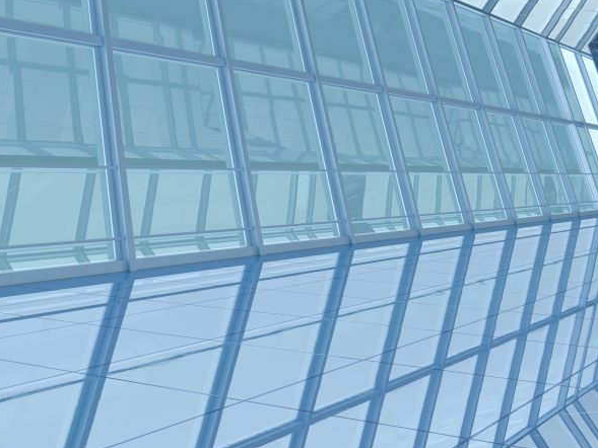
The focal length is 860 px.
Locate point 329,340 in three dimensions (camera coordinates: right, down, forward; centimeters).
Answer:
(18, 61, 540)

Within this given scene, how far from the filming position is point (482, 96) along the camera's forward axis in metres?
37.1

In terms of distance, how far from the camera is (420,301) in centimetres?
690

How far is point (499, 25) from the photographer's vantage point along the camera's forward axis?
130 ft

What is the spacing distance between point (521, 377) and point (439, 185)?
1281 inches

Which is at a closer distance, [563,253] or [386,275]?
[386,275]

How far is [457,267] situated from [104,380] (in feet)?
18.0

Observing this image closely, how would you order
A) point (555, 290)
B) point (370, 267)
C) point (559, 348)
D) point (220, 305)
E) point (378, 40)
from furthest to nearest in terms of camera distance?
point (378, 40) → point (370, 267) → point (555, 290) → point (220, 305) → point (559, 348)

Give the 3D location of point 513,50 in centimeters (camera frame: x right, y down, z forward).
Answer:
(983, -753, 3922)

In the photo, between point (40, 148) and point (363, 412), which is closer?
point (363, 412)

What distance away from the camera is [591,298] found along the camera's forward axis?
7041mm

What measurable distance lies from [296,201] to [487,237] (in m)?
29.2

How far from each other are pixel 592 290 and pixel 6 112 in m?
52.4

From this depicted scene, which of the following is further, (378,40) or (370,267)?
(378,40)

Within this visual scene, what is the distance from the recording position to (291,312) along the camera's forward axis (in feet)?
21.0

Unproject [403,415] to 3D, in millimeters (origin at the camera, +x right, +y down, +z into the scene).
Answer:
(419, 702, 3811)

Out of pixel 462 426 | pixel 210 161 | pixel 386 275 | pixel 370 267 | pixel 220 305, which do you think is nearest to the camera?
pixel 462 426

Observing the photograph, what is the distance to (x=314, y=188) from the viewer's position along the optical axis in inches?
1639

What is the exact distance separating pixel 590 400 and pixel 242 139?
722 cm

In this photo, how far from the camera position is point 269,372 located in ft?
15.0

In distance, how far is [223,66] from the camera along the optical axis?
35.8 ft

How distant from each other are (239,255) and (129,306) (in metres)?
3.69

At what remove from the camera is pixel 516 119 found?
1910cm
